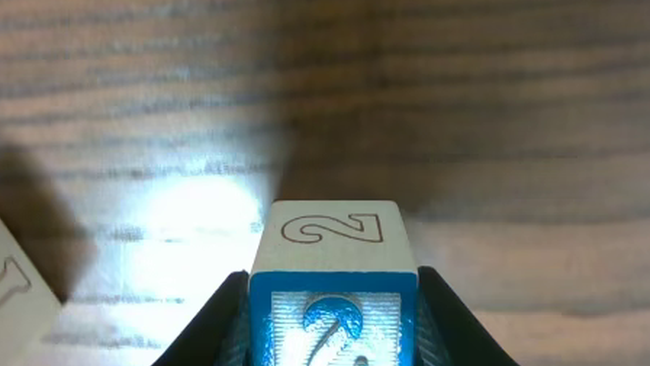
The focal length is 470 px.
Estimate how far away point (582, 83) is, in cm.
10.1
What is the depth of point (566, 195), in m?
0.109
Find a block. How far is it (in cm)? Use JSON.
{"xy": [334, 270], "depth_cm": 8.0}
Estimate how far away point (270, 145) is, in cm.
10.7
